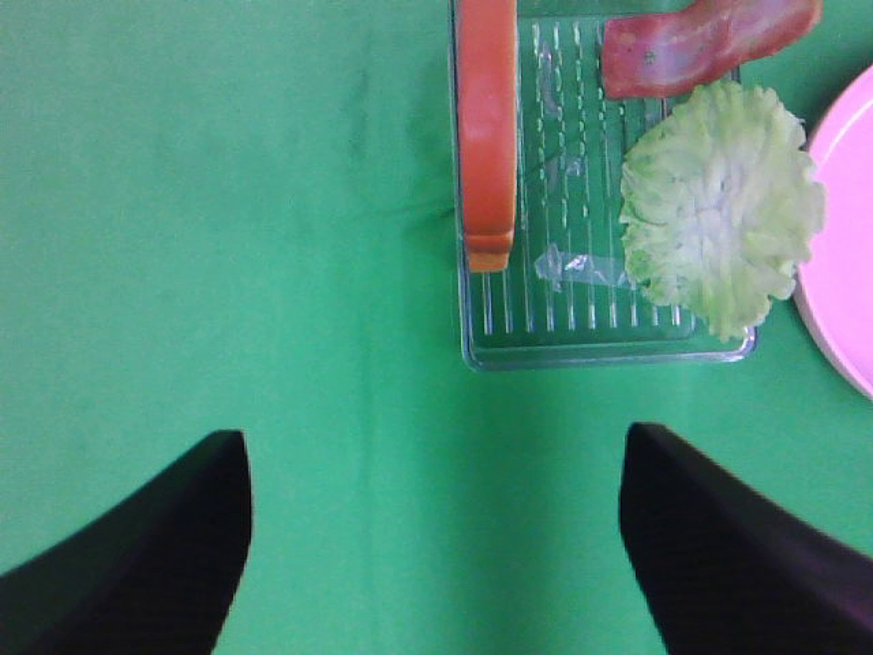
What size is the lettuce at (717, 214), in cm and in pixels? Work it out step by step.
True span ≈ 10.7 cm
Endpoints: (639, 286), (804, 135)
Apparent span = √((804 - 639)² + (286 - 135)²) = 224 px
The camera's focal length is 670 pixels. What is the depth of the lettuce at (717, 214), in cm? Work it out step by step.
Depth = focal length × true span / apparent span = 670 × 10.7 / 224 = 32.0 cm
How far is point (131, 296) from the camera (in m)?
0.344
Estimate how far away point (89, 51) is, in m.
0.347
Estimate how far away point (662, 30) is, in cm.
35.6
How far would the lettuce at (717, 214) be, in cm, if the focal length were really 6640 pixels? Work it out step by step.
Depth = focal length × true span / apparent span = 6640 × 10.7 / 224 = 317.2 cm
